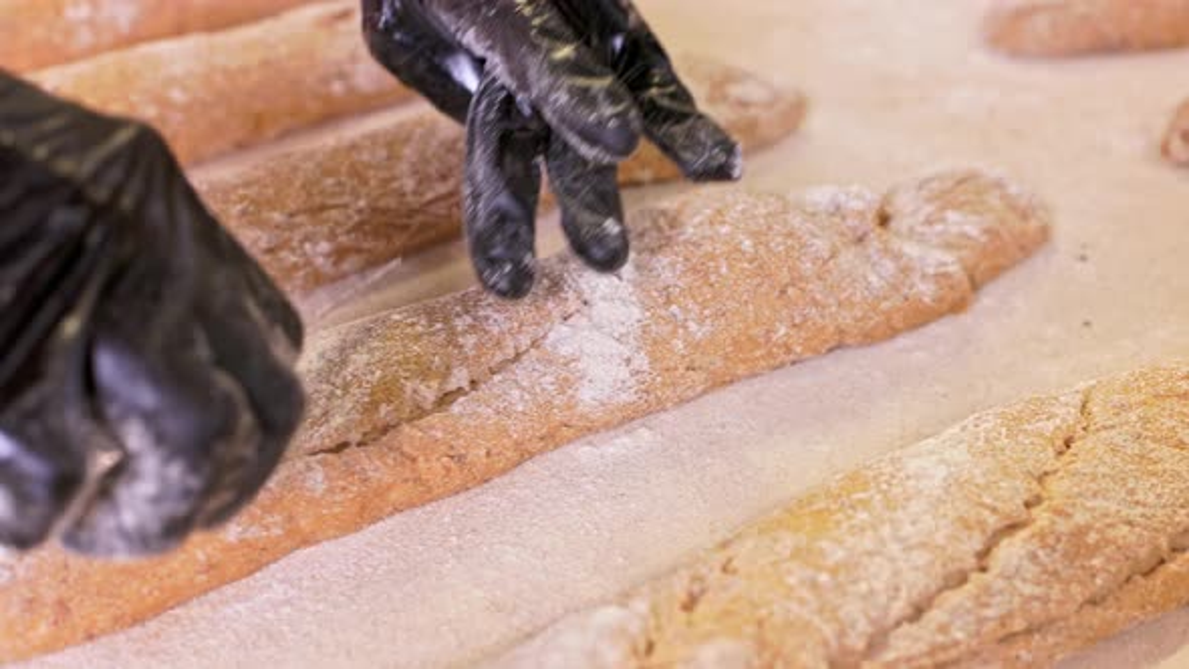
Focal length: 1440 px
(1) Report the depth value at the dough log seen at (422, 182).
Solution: 73.8 centimetres
